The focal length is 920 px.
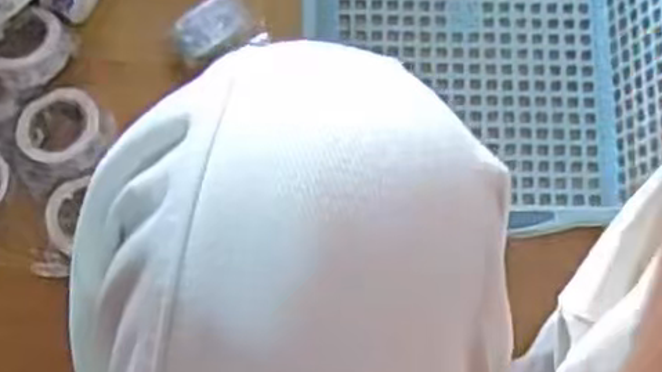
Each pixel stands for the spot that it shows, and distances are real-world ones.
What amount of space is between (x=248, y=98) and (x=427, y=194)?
2.21 inches

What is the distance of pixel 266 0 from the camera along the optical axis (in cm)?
70.7

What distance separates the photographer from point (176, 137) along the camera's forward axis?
0.255 m

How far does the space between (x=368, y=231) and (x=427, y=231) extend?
0.057ft

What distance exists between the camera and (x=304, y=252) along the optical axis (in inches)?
8.85

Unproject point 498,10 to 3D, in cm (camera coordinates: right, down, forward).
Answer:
(12.8, -13.4, 72.3)

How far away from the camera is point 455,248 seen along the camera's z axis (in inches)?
9.60

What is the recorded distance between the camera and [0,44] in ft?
2.168

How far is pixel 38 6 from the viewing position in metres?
0.652

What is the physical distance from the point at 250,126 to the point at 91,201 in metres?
0.071

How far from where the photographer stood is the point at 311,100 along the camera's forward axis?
252 mm

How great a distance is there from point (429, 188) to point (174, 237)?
0.067m

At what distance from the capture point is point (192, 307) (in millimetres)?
233

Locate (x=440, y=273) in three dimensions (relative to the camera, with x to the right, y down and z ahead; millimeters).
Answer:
(28, 23, 241)

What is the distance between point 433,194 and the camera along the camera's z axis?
0.782ft

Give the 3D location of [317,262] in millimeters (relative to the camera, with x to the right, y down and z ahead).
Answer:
(-4, 19, 226)
